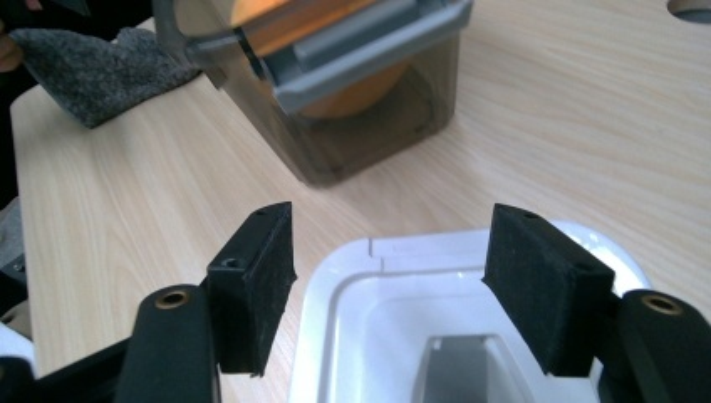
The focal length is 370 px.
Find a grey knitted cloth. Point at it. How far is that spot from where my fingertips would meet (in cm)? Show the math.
Where the fingertips would meet: at (384, 222), depth ≈ 11.2 cm
Grey knitted cloth: at (99, 76), depth ≈ 37.0 cm
Forward = object depth − fingertip depth = 37.0 − 11.2 = 25.8 cm
Right of the fingertips ≈ -27.1 cm
Down from the fingertips ≈ -13.4 cm
Total distance = √(forward² + right² + down²) = √(25.8² + (-27.1)² + (-13.4)²) = 39.7 cm
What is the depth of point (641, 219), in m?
0.190
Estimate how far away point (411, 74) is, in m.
0.206
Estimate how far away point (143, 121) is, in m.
0.373
